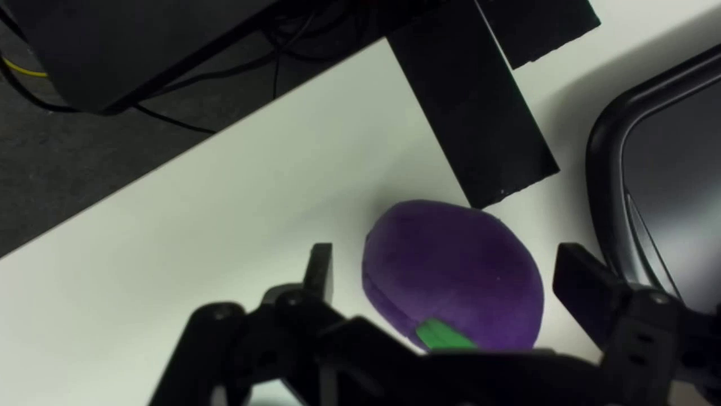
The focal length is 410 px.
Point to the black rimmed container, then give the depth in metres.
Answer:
[606, 170], 0.192 metres

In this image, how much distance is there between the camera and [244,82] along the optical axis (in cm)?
104.6

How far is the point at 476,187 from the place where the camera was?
0.732 ft

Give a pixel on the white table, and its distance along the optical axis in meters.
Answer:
[270, 192], 0.228 meters

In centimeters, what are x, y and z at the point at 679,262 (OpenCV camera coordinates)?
(16.0, 2.9, 20.8)

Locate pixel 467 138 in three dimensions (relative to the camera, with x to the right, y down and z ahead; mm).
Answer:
(57, -35, 221)

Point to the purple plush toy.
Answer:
(453, 270)

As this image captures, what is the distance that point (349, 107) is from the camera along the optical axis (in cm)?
22.3

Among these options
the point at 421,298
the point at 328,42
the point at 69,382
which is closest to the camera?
the point at 421,298

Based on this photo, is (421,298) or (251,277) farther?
(251,277)

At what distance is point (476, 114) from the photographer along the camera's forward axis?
22.0 centimetres

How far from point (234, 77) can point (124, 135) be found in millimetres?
330

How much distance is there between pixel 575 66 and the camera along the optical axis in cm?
21.6

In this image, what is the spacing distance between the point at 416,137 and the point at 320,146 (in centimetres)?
5.2

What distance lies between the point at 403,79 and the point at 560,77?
0.082 metres

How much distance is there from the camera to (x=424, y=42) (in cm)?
21.7

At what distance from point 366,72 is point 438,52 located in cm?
3.9

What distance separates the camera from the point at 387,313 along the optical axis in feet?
0.602

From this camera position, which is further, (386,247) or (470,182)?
(470,182)

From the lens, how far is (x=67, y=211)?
111.6 centimetres
